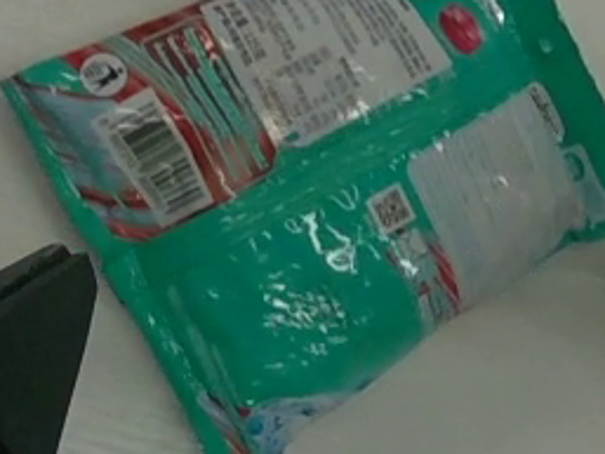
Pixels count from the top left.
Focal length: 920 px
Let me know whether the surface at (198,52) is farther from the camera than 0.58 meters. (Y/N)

N

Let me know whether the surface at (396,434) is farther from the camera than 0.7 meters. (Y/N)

N

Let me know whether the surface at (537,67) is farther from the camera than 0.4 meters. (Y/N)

N

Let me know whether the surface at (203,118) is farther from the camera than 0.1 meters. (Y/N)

Y

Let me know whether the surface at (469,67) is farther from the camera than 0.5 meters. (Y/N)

N

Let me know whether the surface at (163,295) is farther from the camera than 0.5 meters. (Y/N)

N

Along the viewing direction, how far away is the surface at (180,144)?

Around 0.254 meters

